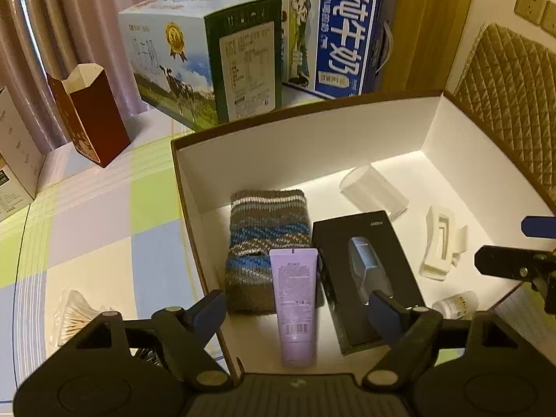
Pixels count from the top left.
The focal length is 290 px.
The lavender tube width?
1.4 in
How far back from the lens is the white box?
12.7 in
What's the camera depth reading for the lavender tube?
9.8 in
